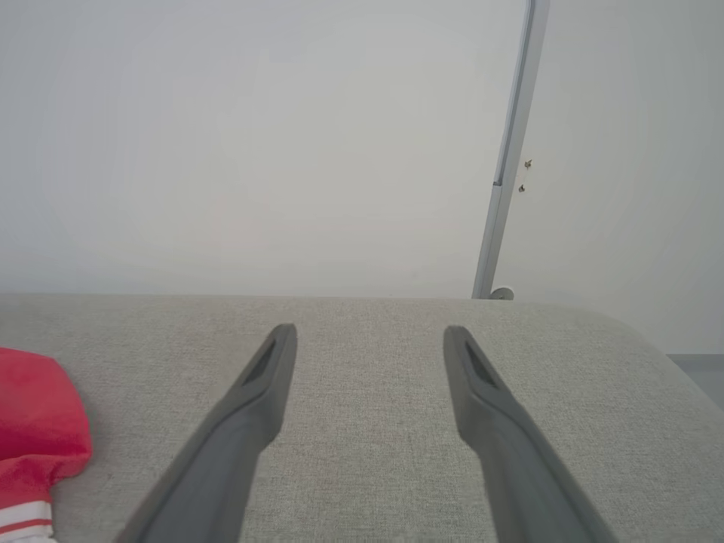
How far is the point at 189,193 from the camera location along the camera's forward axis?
511 mm

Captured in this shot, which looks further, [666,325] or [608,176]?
[666,325]

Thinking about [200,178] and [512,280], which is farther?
[512,280]

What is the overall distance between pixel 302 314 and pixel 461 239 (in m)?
0.289

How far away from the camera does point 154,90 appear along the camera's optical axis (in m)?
0.450

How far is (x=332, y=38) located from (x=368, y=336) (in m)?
0.346

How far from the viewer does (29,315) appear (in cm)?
38.5

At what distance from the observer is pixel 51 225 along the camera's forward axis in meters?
0.521

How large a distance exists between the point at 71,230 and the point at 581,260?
0.812 metres

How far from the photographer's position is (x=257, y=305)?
16.17 inches

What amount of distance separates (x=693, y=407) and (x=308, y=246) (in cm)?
46.3

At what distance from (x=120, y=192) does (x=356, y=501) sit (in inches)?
19.52

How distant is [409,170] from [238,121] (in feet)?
0.756

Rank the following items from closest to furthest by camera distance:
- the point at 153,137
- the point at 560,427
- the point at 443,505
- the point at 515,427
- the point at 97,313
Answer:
1. the point at 515,427
2. the point at 443,505
3. the point at 560,427
4. the point at 97,313
5. the point at 153,137

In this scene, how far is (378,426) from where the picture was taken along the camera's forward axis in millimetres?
263

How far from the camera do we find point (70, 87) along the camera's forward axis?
442 millimetres

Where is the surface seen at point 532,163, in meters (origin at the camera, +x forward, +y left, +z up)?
(0.573, -0.262, 0.167)

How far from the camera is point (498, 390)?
0.261ft

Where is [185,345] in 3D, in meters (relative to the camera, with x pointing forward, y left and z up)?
(0.338, 0.158, -0.066)

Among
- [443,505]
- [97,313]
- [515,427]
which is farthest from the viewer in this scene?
[97,313]

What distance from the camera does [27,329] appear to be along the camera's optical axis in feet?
1.181

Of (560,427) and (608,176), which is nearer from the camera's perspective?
(560,427)

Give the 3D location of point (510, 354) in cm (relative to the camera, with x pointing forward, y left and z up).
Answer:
(34.3, -13.7, -7.6)
